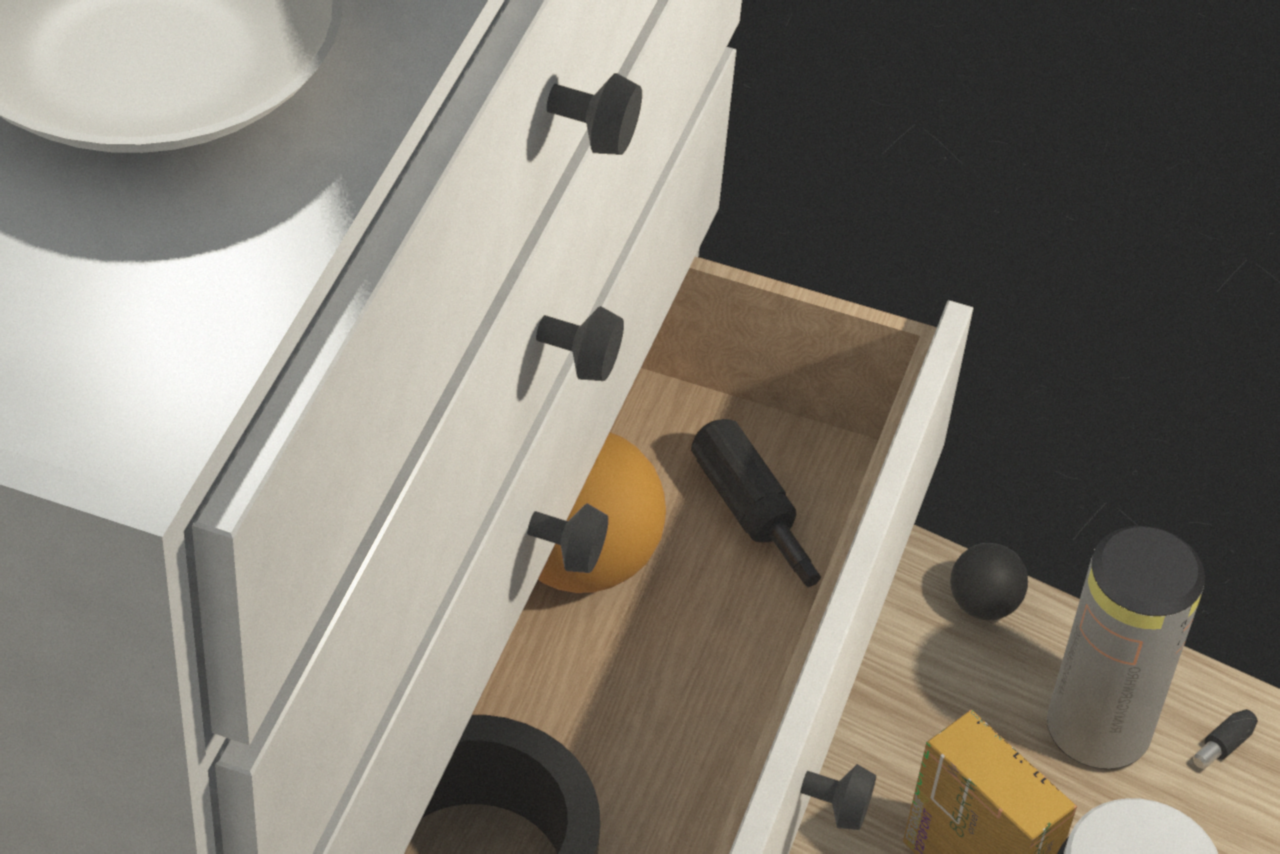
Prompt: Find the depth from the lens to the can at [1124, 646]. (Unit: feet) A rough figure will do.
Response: 4

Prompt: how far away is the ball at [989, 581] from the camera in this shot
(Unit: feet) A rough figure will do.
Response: 5

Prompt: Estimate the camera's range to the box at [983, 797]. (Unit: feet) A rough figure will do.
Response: 4

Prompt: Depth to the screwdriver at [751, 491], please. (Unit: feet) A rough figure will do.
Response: 4

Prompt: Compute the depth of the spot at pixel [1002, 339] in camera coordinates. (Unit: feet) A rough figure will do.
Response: 9

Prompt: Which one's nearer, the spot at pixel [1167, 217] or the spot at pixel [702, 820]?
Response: spot at pixel [702, 820]

